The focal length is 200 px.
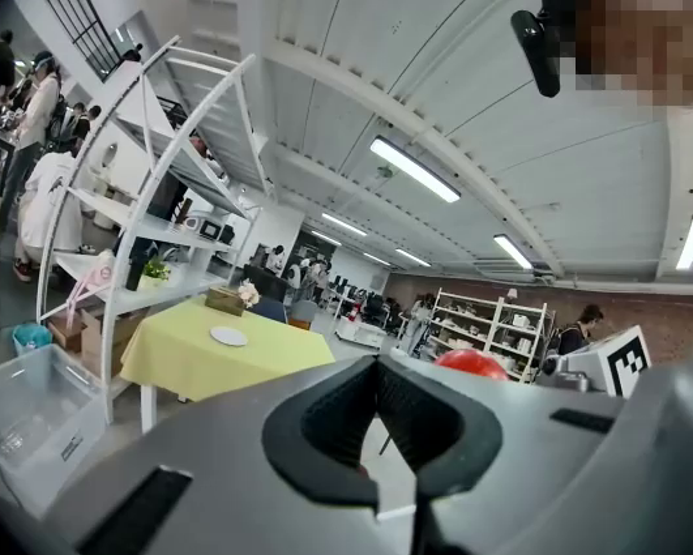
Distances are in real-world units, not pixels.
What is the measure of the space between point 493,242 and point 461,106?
2.984 meters

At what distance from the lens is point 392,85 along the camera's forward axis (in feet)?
4.286

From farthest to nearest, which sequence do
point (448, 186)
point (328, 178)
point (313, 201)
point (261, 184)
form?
point (313, 201) → point (328, 178) → point (261, 184) → point (448, 186)

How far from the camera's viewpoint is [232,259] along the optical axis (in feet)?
19.620

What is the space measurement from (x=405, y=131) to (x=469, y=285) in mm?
4655

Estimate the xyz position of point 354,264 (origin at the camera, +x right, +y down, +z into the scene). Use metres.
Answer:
(0.232, -0.393, 5.942)

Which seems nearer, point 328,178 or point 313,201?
point 328,178

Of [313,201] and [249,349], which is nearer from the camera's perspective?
[249,349]

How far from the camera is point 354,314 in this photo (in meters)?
4.385

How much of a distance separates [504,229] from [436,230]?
1519 millimetres

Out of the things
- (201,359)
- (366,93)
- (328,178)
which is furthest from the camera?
(328,178)

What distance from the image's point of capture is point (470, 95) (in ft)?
3.464

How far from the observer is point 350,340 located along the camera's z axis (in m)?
4.270

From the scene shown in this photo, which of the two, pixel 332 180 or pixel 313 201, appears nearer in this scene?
pixel 332 180

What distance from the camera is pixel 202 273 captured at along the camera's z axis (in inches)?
86.66

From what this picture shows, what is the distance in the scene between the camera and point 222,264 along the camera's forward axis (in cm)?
575.4

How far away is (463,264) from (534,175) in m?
3.762

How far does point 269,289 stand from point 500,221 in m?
3.417

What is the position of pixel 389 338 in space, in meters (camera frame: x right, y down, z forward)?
(1.192, 1.758, 5.414)

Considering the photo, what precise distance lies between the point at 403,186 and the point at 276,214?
15.004 ft

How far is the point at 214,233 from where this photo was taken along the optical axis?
1.865 meters

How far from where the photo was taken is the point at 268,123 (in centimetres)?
225.4

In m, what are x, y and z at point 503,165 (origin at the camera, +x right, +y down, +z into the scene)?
(1.703, -1.230, 1.565)
